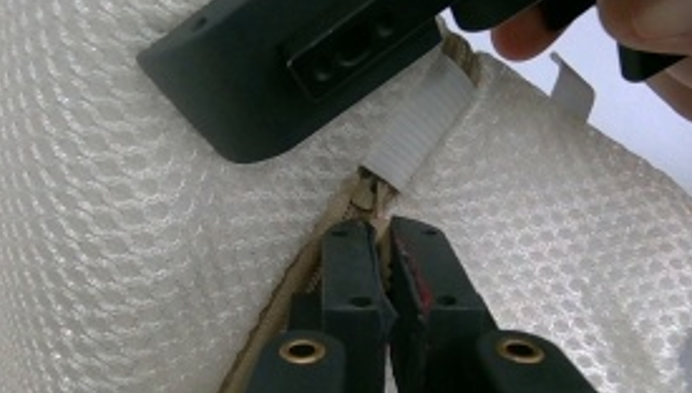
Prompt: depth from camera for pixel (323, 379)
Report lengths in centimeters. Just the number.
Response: 6.3

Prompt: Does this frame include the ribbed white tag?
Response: Yes.

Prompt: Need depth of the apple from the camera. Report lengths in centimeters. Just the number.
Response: Not found.

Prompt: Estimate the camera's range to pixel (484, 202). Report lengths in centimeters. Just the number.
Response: 13.8

